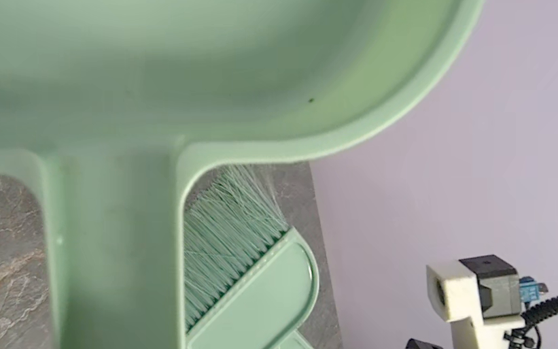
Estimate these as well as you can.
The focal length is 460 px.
the surface at (366, 234) depth value: 89.3 centimeters.
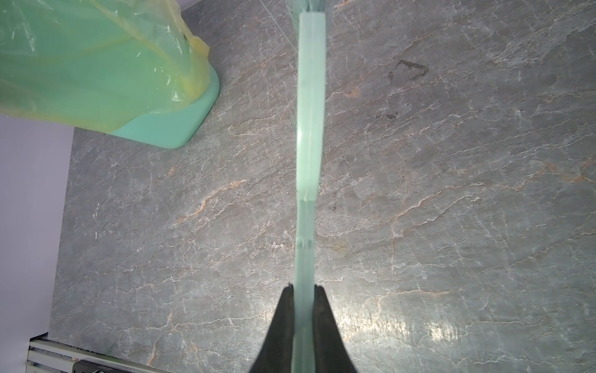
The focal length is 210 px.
the surface at (406, 202) depth value: 26.8 centimeters.
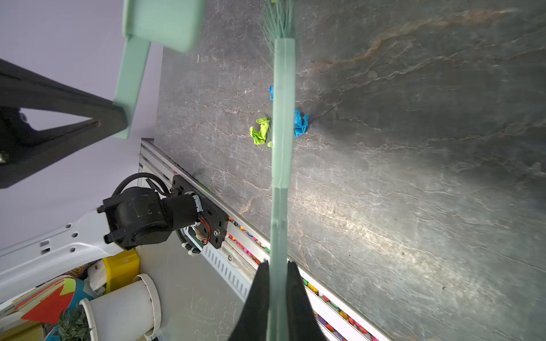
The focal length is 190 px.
the surface at (225, 321) depth value: 38.0 centimeters.
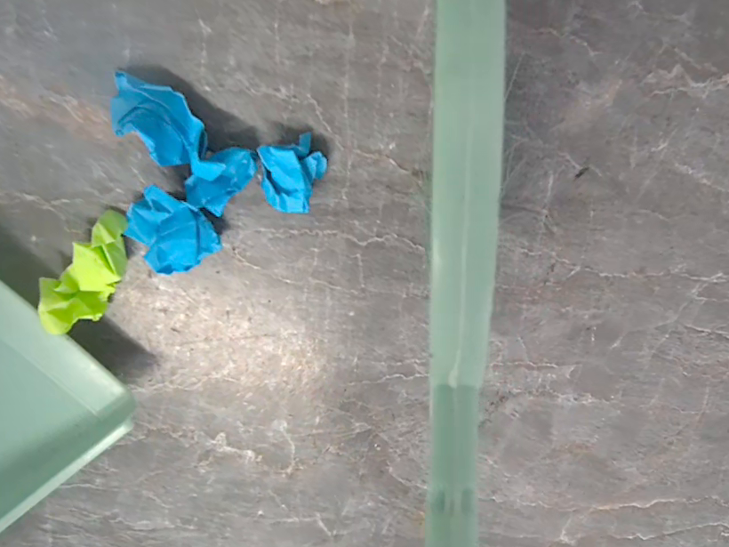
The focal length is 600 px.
the surface at (17, 347) depth value: 23.0 centimeters.
